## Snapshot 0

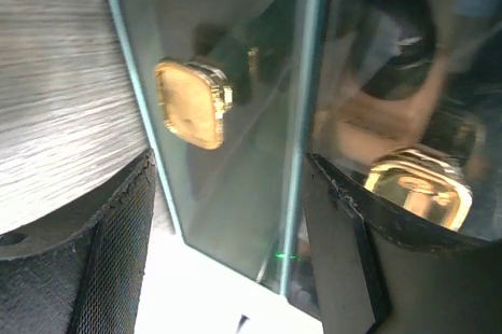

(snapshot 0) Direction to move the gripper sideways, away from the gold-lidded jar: left.
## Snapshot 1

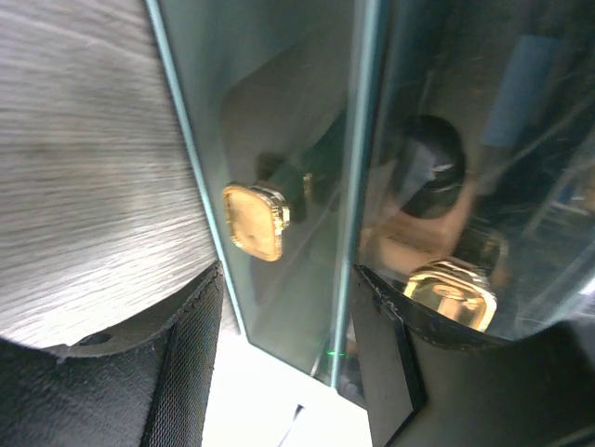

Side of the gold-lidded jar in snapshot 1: right.
